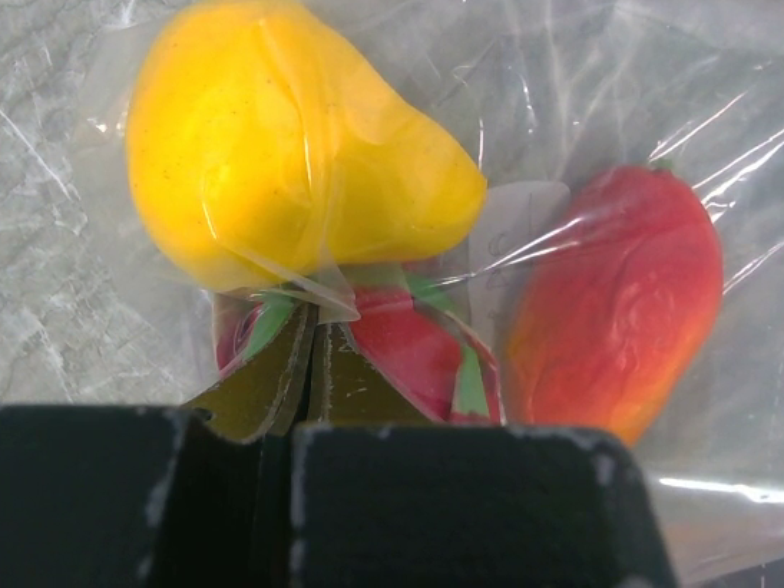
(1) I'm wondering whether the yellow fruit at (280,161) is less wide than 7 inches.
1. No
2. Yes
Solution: 2
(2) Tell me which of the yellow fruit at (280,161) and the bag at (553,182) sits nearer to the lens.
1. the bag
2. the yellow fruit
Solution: 2
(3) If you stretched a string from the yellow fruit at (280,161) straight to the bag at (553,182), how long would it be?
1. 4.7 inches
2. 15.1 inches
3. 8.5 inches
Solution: 1
